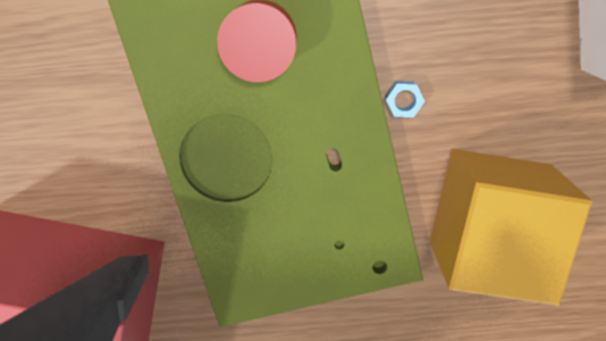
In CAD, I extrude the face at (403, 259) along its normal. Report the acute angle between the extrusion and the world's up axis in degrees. 0
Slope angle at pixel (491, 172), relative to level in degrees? 90
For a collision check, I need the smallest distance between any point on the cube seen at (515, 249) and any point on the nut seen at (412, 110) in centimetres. 2.2
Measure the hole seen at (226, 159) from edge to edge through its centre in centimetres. 3.6
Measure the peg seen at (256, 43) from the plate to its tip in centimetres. 1.9
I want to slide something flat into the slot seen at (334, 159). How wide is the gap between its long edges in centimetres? 0.5
